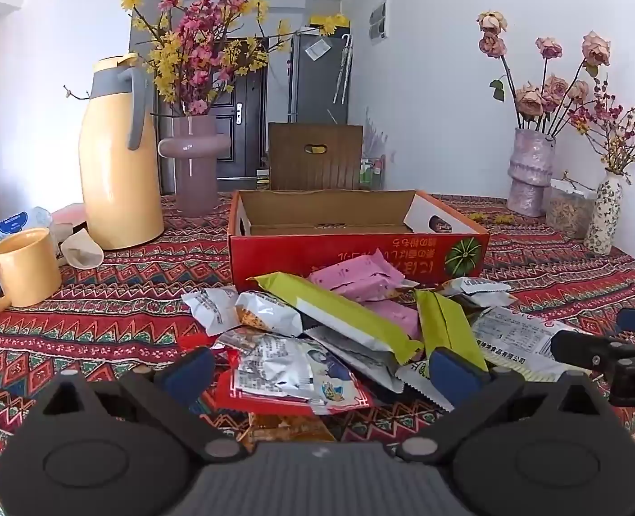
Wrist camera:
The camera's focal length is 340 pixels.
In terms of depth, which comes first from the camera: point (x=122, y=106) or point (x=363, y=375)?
point (x=363, y=375)
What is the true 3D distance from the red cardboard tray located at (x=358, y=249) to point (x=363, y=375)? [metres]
0.156
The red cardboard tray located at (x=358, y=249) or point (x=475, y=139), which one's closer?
red cardboard tray located at (x=358, y=249)
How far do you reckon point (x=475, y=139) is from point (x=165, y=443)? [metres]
1.465
